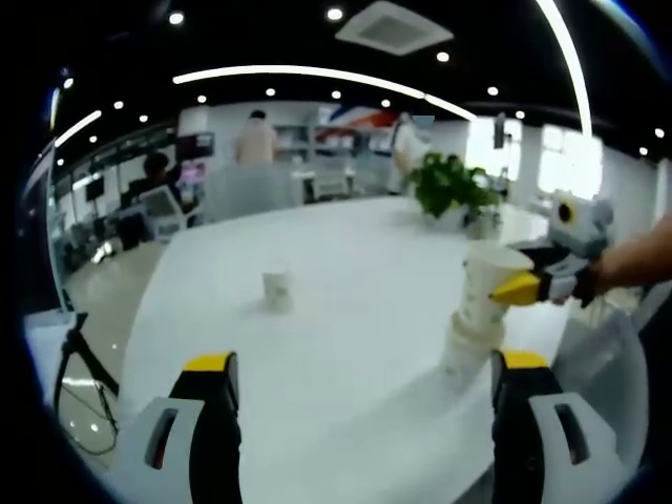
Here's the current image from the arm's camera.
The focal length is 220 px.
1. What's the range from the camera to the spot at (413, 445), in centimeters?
around 18.3 centimeters
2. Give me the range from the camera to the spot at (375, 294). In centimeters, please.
around 46.0 centimeters
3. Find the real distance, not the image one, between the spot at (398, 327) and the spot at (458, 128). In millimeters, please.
around 6922 millimeters
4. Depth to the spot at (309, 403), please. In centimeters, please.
around 23.5 centimeters
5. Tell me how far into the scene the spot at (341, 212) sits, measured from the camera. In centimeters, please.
around 105.1 centimeters
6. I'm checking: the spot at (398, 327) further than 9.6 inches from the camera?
yep
